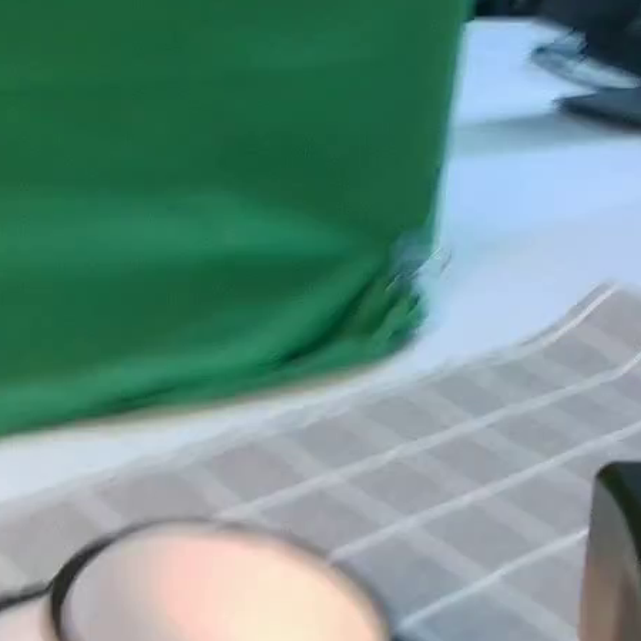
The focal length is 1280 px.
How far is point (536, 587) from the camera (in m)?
0.465
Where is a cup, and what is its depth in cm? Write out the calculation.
Pixel: (217, 636)
Edge pixels: (44, 629), (389, 629)
Size in pixels = 389 - 44 = 345 px
True size: about 7.3 cm
Distance from the camera = focal length * true size / size in pixels = 1280 * 7.3 / 345 = 27.1 cm
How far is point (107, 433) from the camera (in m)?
0.511
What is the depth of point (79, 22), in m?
0.465
